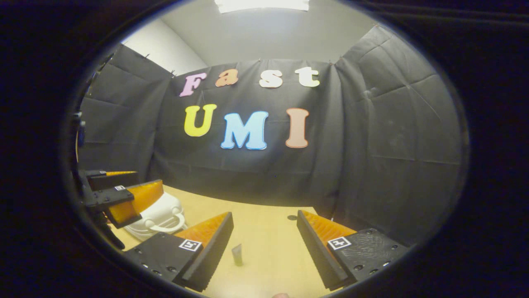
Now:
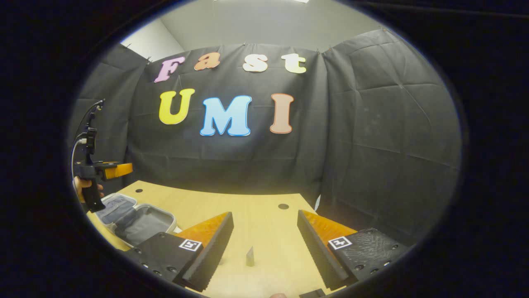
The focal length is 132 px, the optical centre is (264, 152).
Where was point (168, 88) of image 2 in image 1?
[192, 103]
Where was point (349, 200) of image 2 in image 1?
[362, 215]
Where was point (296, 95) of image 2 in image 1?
[311, 109]
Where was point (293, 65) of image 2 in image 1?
[306, 79]
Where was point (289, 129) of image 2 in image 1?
[305, 143]
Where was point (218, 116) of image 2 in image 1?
[237, 130]
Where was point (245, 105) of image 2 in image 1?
[262, 120]
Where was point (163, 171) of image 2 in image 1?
[184, 178]
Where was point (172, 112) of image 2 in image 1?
[196, 125]
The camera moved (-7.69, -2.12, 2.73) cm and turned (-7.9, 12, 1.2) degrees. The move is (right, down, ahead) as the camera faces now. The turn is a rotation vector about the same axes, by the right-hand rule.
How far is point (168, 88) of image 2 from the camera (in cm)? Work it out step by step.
Same point in image 1: (192, 103)
Lens distortion: too large to triangulate
Depth by eye: about 71.9 cm
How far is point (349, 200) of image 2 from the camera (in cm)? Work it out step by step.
Same point in image 1: (362, 215)
Lens distortion: too large to triangulate
Depth by eye: about 63.6 cm
